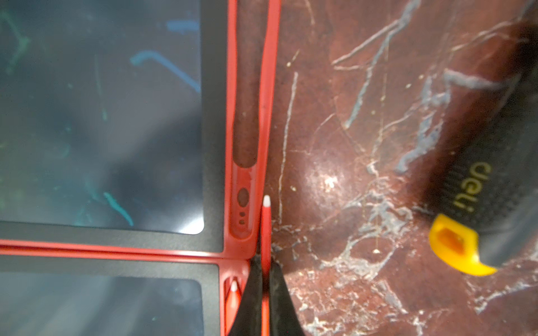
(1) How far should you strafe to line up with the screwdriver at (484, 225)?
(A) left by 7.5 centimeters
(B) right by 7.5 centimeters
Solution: (B)
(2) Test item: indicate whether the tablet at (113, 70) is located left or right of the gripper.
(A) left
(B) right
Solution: (A)
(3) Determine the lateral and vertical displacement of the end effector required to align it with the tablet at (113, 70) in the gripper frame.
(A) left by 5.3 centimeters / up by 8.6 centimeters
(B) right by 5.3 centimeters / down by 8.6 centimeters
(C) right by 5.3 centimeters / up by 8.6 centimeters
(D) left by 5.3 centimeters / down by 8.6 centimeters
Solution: (A)
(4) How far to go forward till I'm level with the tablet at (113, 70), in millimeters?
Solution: 9 millimeters
